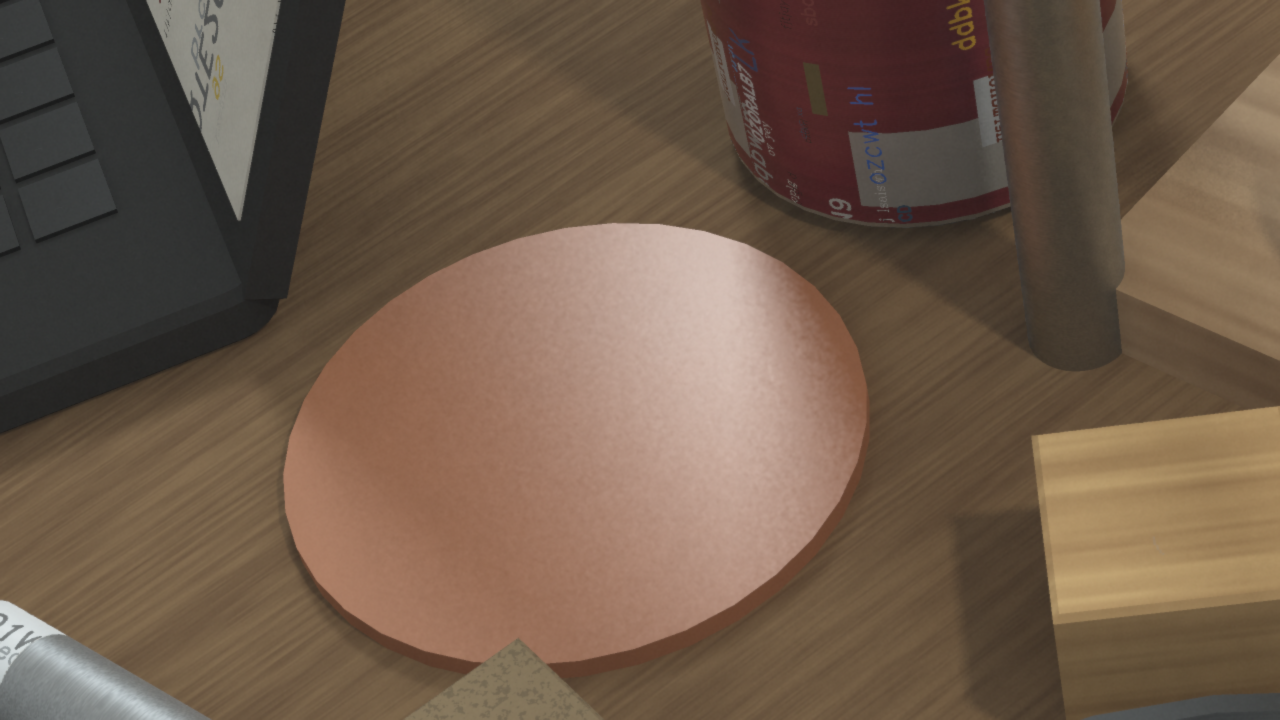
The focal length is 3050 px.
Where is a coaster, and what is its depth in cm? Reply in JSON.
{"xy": [578, 449], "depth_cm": 51.4}
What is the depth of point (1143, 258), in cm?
50.5
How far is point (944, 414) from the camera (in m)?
0.510
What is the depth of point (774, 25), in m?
0.513
